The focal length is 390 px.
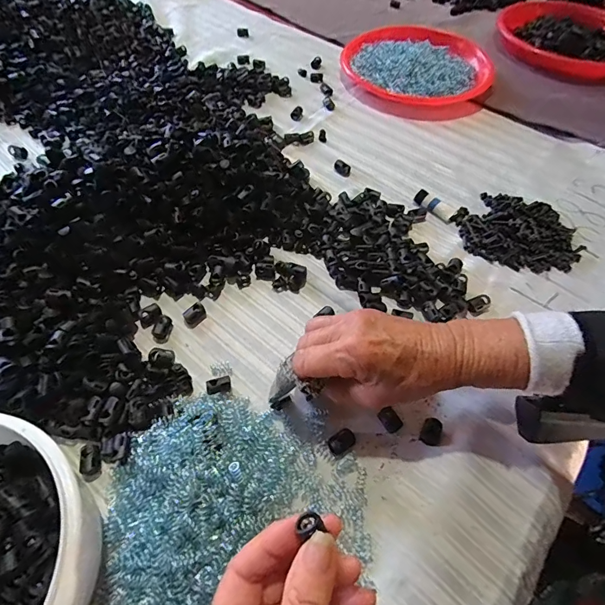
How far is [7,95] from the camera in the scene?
0.516 m

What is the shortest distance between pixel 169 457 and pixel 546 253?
0.400 m

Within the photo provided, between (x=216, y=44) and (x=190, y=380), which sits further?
(x=216, y=44)

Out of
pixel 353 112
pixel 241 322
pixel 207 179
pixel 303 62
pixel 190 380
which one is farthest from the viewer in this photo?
pixel 303 62

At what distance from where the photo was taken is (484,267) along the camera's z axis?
40.2 centimetres

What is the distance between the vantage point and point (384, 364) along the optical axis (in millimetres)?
257

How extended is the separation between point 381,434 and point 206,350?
164 millimetres

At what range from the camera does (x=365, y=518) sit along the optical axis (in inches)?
10.97

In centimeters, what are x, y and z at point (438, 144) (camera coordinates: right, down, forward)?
(18.0, -20.9, 52.1)

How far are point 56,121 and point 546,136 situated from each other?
635mm

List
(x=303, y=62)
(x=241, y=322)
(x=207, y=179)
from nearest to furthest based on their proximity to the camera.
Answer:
(x=241, y=322) < (x=207, y=179) < (x=303, y=62)

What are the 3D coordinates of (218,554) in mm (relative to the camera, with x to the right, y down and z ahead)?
(-53, 157, 246)

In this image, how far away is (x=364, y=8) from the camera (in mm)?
769

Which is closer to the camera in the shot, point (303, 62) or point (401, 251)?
point (401, 251)

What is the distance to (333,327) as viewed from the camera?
0.936 ft

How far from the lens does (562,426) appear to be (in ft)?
0.901

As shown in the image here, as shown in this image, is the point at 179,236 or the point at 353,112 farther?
the point at 353,112

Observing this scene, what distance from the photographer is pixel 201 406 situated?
0.311m

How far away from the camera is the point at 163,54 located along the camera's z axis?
0.605 metres

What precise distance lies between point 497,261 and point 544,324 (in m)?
0.163

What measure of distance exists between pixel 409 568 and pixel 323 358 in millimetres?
148

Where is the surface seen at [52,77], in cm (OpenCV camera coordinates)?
(-32.7, -29.4, 51.4)

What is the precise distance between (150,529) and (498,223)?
0.420m
